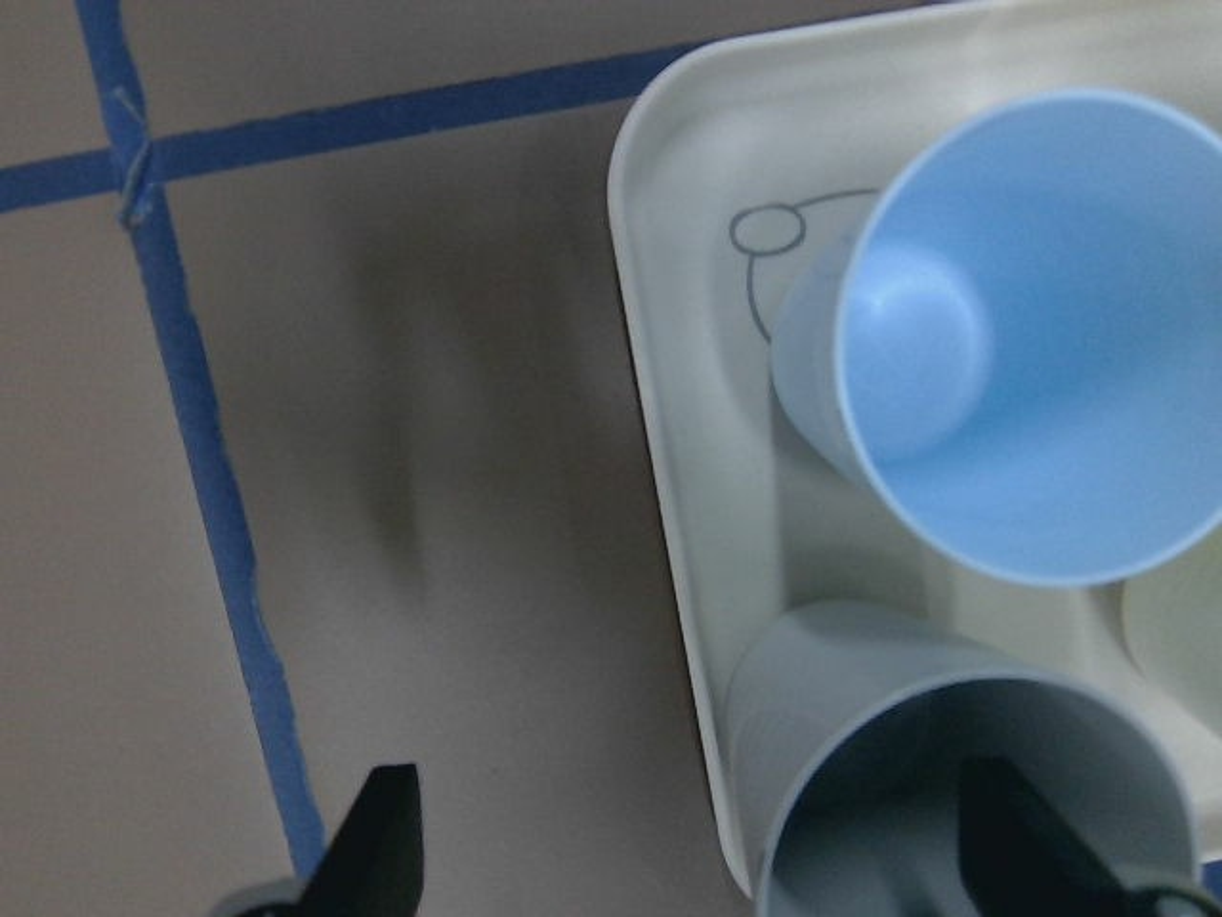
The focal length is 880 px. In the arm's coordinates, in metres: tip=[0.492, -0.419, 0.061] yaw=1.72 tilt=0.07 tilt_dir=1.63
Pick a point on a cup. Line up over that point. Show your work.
Cup: pixel (999, 362)
Going straight down, the gripper lands at: (648, 665)
Gap right in the image ≈ 0.077 m
Gap up in the image ≈ 0.075 m
Image right, in the arm's axes = (cos(yaw), sin(yaw)) = (cos(1.72), sin(1.72)) = (-0.149, 0.989)
Image up, in the arm's axes = (-sin(yaw), cos(yaw)) = (-0.989, -0.149)
Move = gap right · image right + gap up · image up = 0.077 · (-0.149, 0.989) + 0.075 · (-0.989, -0.149) = (-0.086, 0.065) m
New position = tip + move = (0.492, -0.419) + (-0.086, 0.065) = (0.406, -0.354) m
Length of the move = √((-0.086)² + 0.065²) = 0.108 m
Lined up already (within 0.02 m)? 0.108 ≥ 0.02, so no
